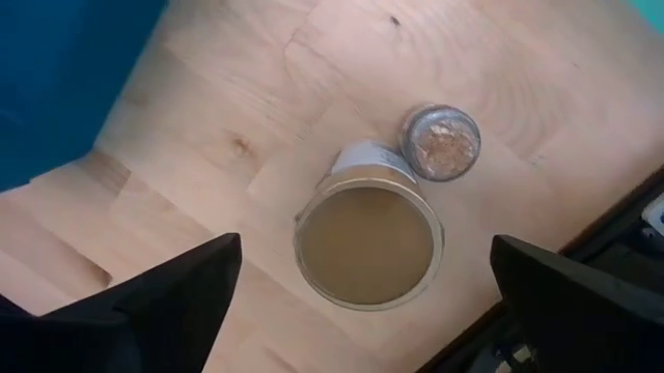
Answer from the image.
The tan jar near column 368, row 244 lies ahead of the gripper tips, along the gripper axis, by 2.4 centimeters.
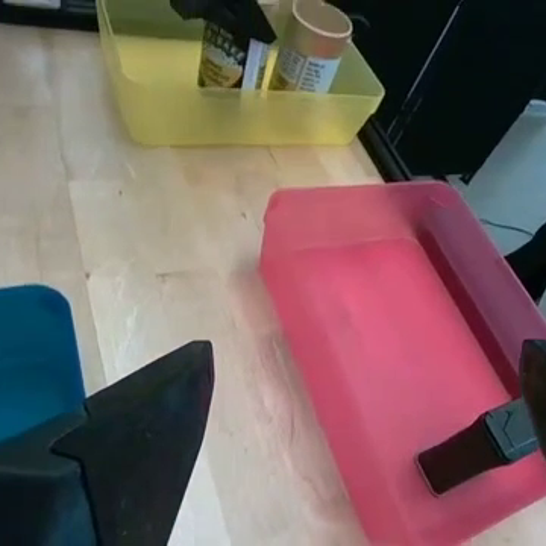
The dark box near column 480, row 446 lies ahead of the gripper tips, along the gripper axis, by 14.3 centimeters.
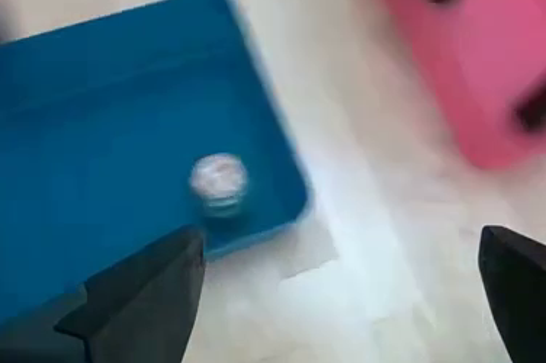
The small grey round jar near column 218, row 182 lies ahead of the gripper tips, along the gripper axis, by 18.2 centimeters.
